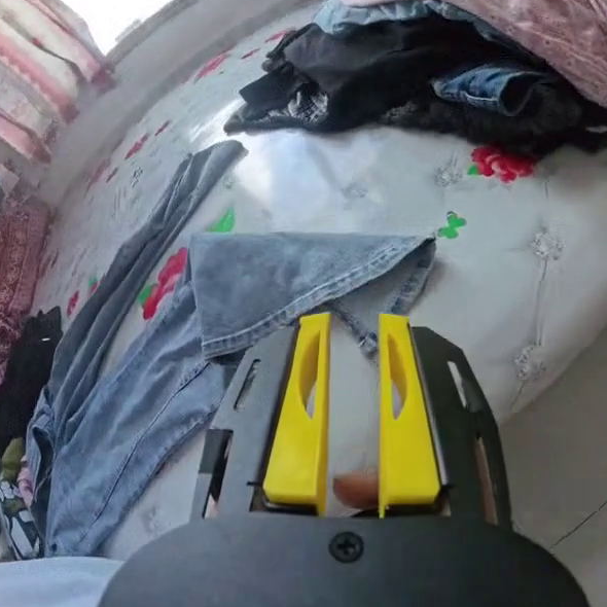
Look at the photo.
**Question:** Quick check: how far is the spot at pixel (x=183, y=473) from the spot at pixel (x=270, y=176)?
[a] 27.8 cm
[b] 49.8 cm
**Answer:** b

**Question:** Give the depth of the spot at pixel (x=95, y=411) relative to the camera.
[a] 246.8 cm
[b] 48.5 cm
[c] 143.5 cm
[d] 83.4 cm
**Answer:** b

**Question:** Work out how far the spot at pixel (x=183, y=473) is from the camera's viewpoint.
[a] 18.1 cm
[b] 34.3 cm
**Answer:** b

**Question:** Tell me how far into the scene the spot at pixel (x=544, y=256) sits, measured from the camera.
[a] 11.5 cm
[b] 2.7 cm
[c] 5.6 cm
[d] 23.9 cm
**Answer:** d

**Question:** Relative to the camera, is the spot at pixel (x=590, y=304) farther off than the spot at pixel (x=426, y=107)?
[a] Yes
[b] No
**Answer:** b

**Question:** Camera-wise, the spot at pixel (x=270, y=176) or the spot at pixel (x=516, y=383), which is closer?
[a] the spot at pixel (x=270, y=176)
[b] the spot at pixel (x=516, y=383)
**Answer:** b

